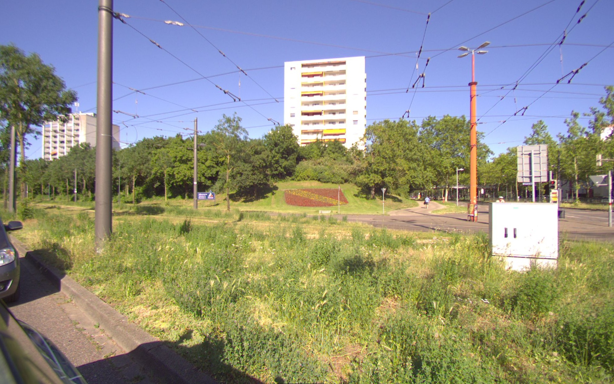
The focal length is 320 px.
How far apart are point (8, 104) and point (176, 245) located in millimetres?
12514

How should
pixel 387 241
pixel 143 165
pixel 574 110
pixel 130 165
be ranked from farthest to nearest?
1. pixel 574 110
2. pixel 143 165
3. pixel 130 165
4. pixel 387 241

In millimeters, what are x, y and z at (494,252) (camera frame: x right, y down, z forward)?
(3932, 1237, 6752)

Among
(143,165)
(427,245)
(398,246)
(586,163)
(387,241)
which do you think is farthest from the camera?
(586,163)

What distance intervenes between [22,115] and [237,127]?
12.5 m

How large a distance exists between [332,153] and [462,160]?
1205 inches

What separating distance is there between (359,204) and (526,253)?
39169 mm

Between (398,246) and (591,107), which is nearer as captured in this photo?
(398,246)

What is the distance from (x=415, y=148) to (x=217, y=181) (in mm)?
44049

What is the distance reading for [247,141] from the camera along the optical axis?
2540cm

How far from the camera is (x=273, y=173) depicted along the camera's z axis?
5265 centimetres

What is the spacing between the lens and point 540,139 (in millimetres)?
52778

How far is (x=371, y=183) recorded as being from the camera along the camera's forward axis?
145ft

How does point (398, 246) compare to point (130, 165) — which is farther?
point (130, 165)

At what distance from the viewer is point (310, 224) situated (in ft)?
58.7

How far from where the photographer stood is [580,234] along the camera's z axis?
9.10 metres

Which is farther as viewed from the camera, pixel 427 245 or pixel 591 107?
pixel 591 107

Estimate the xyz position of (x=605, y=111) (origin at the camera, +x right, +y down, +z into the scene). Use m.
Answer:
(33.67, -8.80, 36.52)

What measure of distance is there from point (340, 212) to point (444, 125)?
153 ft

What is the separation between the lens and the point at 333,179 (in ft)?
174

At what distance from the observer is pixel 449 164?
68.5 meters

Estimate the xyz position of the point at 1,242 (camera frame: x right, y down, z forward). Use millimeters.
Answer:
(-4212, 676, 4345)

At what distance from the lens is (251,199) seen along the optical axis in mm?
48192
